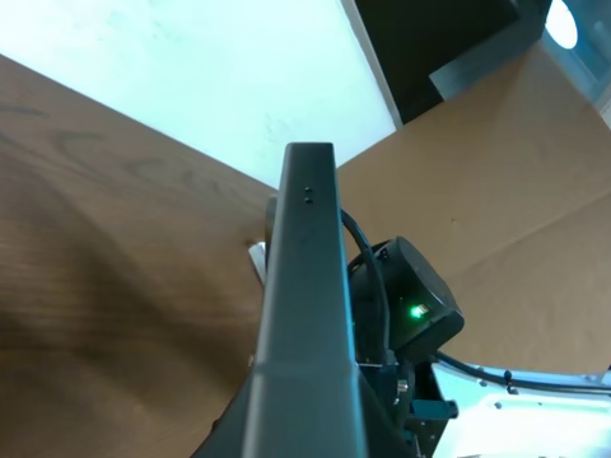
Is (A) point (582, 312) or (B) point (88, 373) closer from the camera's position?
(B) point (88, 373)

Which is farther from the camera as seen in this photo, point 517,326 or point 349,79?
point 517,326

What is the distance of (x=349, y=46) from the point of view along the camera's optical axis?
73.7 centimetres

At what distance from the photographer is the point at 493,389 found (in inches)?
11.69

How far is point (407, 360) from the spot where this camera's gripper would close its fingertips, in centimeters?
17.9

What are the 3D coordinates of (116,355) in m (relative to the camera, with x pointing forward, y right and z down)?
(0.393, -0.178, 0.119)

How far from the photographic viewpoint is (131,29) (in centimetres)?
51.2

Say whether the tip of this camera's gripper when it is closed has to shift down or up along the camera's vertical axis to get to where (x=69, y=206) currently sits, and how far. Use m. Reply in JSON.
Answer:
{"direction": "up", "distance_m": 0.057}

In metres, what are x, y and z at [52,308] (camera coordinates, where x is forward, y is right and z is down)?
(0.360, -0.218, 0.069)

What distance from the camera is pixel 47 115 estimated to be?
47.9cm

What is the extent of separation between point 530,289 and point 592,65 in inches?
114.30

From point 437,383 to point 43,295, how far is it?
1.077 ft

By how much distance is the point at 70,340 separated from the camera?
1.182 ft

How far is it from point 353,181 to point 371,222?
12.6cm

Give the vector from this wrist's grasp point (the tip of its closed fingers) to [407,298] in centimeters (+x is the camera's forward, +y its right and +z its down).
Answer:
(14.0, 5.7, 0.6)

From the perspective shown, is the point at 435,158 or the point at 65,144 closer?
the point at 65,144

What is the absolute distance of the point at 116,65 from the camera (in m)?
0.548

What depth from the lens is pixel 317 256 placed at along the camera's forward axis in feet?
0.301

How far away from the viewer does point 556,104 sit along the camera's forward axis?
96.6cm

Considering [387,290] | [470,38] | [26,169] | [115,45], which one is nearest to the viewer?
[387,290]

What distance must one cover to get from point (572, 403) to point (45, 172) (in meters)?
0.518

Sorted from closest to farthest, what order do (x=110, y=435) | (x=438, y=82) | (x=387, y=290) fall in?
(x=387, y=290), (x=110, y=435), (x=438, y=82)

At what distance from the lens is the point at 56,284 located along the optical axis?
37.6cm

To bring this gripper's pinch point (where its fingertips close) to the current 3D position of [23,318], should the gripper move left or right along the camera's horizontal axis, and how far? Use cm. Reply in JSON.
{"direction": "left", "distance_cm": 22.6}

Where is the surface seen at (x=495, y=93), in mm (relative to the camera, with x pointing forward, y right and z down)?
(1025, 480, -342)

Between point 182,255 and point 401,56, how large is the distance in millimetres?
638

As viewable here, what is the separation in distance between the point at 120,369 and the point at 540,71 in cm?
109.2
